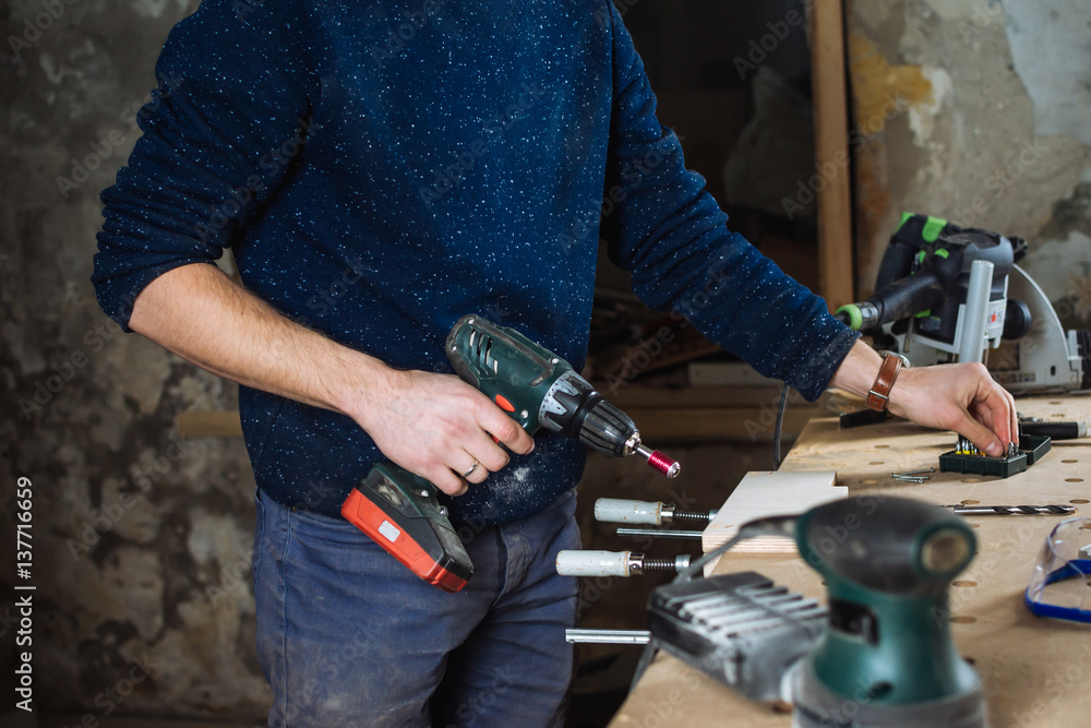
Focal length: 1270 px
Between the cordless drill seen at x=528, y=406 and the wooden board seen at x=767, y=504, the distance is 8.5 inches.
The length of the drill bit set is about 4.1 inches.
